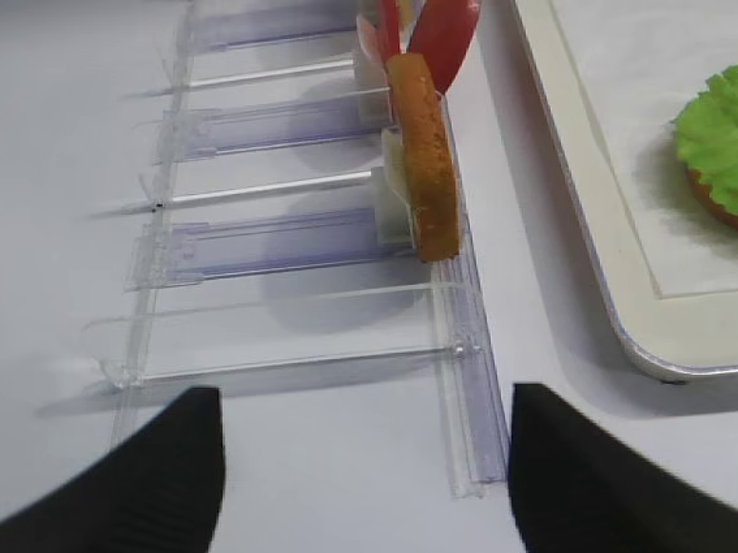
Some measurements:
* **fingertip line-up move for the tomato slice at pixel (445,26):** 5 centimetres to the right; 7 centimetres up.
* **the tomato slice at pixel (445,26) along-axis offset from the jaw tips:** 28 centimetres.
